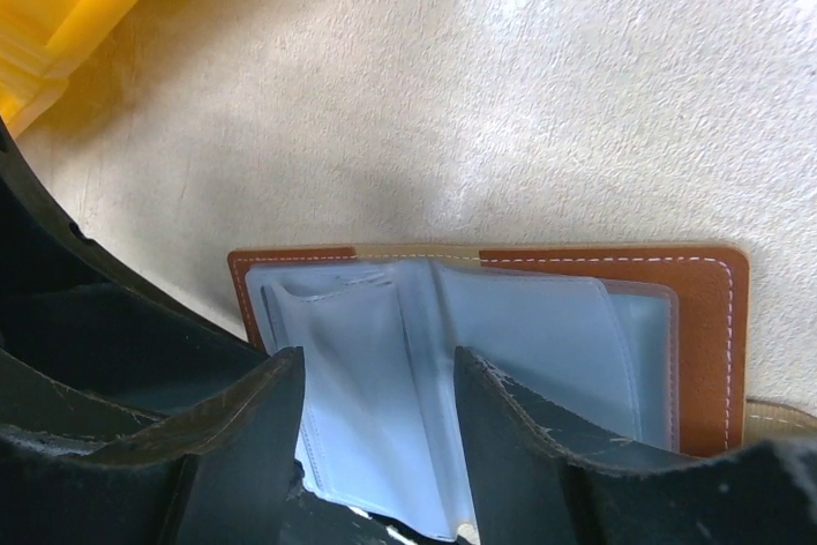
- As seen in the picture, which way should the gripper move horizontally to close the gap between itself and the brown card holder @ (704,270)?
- right
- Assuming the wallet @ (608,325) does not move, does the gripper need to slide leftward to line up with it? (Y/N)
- N
